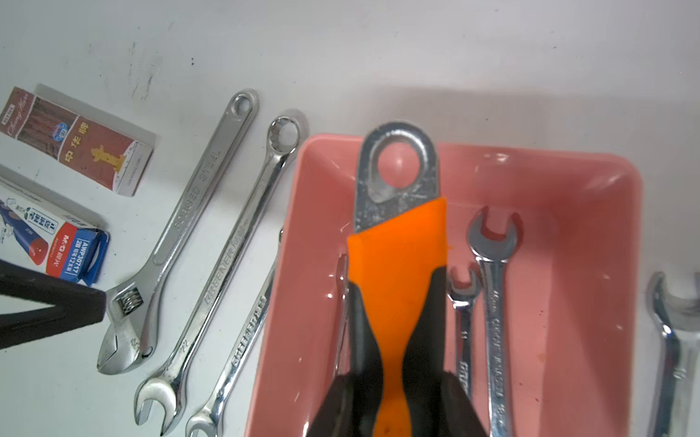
measured depth of the surface at x=692, y=380	0.161 metres
distance from the surface at x=692, y=380 to the surface at x=638, y=385	0.028 metres
camera depth of the surface at x=321, y=161	0.193 metres
